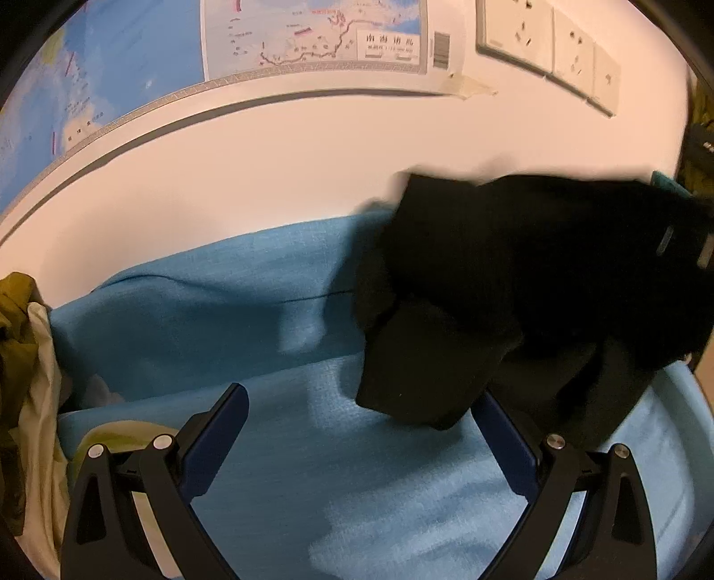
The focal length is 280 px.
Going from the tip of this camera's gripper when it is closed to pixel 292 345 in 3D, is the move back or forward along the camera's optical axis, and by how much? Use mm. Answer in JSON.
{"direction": "forward", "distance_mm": 66}

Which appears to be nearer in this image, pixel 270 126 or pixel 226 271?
pixel 270 126

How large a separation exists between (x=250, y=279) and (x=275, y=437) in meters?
0.103

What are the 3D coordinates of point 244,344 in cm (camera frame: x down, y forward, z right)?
(2.8, 18.8, -8.3)

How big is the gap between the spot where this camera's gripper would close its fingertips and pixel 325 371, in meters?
0.024

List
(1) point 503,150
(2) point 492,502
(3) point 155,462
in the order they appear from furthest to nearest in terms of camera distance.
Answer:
(1) point 503,150 > (2) point 492,502 > (3) point 155,462

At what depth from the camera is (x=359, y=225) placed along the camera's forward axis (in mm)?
189

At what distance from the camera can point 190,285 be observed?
0.532ft

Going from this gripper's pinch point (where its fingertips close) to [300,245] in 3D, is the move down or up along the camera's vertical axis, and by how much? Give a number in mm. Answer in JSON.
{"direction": "up", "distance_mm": 75}

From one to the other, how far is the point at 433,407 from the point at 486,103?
212mm

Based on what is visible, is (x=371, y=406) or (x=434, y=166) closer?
(x=371, y=406)

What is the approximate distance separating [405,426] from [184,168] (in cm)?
19.4

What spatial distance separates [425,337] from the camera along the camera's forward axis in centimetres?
11.9

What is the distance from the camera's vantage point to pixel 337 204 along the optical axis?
181 millimetres

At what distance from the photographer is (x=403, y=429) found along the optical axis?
0.128 meters

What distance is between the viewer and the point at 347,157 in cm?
15.9

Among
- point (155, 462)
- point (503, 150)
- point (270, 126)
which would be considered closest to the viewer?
point (155, 462)

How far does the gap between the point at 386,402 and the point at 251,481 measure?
0.260ft

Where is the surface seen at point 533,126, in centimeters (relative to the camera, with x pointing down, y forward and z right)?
(-16.1, 16.8, 15.8)

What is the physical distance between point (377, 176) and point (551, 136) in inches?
7.56

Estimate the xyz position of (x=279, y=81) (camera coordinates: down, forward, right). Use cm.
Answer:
(-12.6, 11.1, -4.3)

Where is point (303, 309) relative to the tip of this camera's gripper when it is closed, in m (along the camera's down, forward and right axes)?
(-0.032, 0.068, -0.039)

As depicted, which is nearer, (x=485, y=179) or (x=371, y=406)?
(x=371, y=406)

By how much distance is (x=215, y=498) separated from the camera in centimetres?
9.9

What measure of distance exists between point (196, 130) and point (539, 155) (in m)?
0.284

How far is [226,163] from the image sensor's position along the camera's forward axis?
5.33 inches

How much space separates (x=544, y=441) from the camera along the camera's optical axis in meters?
0.061
